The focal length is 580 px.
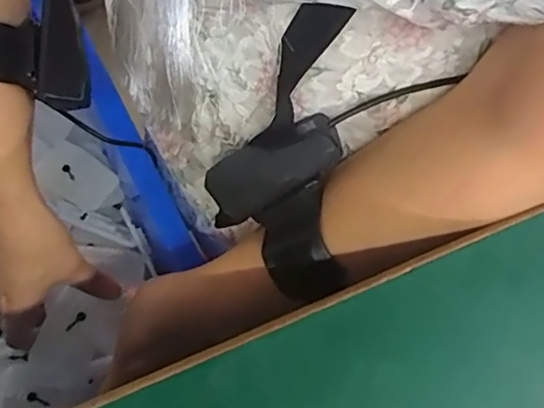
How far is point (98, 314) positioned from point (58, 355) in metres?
0.041

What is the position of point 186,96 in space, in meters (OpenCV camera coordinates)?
(-0.049, -0.061, 0.325)

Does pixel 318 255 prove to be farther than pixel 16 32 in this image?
No

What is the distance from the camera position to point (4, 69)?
1.113ft

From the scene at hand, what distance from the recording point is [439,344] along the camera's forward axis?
53.3 centimetres

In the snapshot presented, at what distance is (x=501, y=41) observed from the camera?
10.81 inches

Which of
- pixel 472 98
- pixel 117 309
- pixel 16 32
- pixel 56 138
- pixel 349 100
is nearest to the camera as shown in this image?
pixel 472 98

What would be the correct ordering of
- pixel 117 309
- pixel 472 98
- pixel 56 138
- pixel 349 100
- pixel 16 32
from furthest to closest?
pixel 56 138 → pixel 117 309 → pixel 16 32 → pixel 349 100 → pixel 472 98

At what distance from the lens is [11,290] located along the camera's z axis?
1.207 ft

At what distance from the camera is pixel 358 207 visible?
11.08 inches

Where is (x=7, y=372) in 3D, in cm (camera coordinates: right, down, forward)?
(-19.9, 12.7, 42.3)

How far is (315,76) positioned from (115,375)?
0.231 meters

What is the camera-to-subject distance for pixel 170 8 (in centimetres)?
30.3

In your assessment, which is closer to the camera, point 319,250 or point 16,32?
point 319,250

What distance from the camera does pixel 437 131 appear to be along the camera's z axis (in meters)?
0.270

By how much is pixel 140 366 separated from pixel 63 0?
0.238 metres

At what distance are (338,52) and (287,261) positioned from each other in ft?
0.348

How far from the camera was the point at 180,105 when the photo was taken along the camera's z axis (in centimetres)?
32.9

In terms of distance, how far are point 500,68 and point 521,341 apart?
12.49 inches

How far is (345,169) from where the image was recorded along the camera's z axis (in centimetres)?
30.4

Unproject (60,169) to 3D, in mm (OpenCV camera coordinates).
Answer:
(-185, -30, 493)

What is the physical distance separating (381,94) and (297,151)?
0.051 meters

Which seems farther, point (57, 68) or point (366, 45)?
point (57, 68)
